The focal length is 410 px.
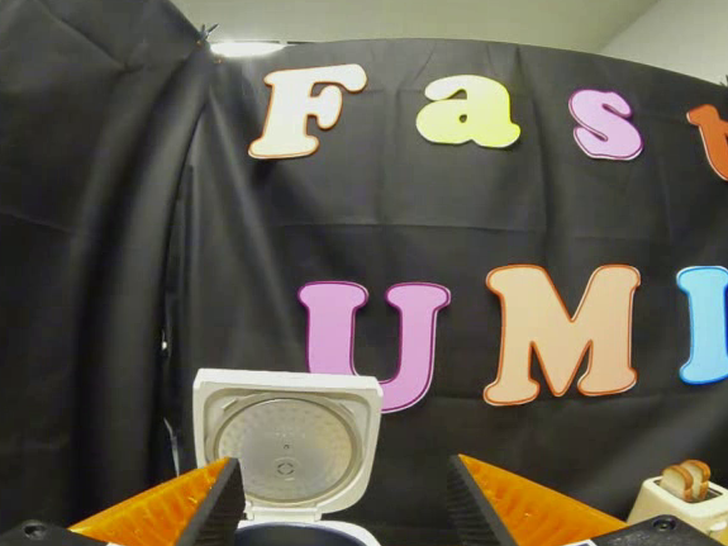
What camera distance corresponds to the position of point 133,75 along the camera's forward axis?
0.656 metres

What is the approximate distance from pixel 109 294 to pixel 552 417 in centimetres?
93.5

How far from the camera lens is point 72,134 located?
50.7cm

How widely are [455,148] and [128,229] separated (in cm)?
74.6

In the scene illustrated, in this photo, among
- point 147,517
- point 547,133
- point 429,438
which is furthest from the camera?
point 547,133

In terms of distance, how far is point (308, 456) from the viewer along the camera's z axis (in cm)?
47.4

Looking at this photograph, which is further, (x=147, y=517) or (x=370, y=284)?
(x=370, y=284)

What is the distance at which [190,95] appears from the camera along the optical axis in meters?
0.917

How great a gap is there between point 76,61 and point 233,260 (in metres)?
0.596

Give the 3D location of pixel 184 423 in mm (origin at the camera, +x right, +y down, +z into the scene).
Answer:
(-394, 378, 774)

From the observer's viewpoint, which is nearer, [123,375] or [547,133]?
[123,375]

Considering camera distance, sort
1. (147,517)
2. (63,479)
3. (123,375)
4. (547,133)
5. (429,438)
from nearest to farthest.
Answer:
(147,517)
(63,479)
(123,375)
(429,438)
(547,133)

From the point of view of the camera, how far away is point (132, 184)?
736mm

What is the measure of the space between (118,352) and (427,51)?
3.720 feet

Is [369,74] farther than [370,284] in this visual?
Yes

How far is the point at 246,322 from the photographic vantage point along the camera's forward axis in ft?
2.820

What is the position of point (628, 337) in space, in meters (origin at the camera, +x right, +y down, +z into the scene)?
(0.574, 0.153, 0.731)

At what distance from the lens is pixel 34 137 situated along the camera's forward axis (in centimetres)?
41.7

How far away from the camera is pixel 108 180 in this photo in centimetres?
63.0

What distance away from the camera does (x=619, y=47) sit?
1.434 metres

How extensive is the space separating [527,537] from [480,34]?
1.643 meters

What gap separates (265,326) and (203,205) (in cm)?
35.2

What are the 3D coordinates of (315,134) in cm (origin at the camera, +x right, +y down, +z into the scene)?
(-11.6, -38.9, 94.7)
